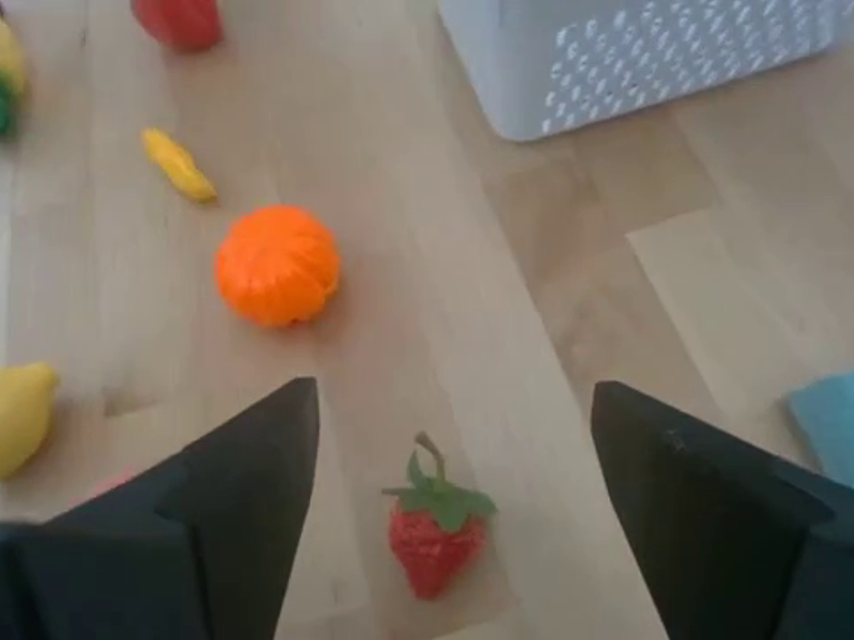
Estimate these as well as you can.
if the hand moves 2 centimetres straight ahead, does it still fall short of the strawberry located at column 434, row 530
Yes
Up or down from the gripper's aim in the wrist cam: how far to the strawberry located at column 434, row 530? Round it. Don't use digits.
Down seven centimetres
